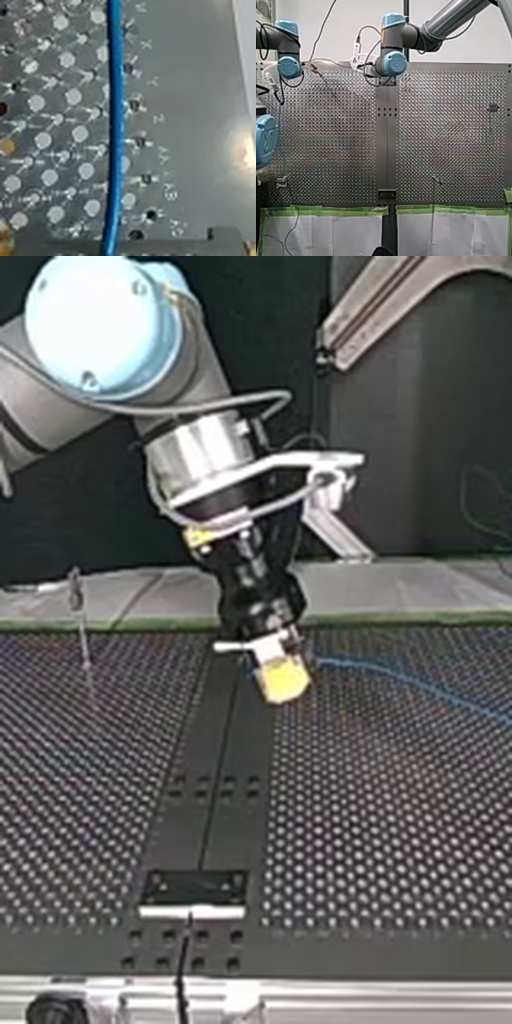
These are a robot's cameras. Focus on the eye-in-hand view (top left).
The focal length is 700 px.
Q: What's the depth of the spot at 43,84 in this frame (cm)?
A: 37 cm
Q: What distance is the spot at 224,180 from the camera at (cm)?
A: 38 cm
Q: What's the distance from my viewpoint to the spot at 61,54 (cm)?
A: 37 cm
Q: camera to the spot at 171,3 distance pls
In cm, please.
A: 38 cm
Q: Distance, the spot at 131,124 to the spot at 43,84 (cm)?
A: 5 cm
